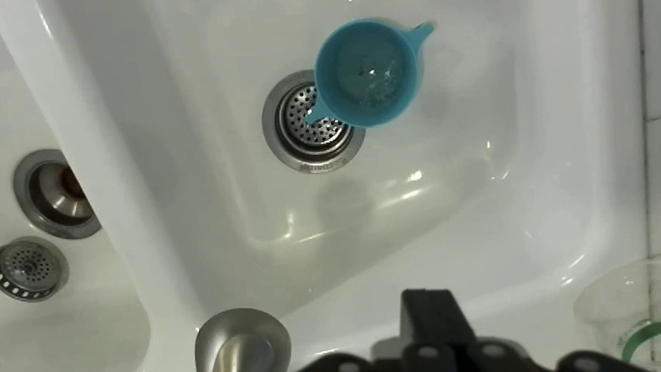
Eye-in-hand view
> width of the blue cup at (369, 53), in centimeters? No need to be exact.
10
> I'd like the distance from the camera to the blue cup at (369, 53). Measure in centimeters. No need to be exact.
55
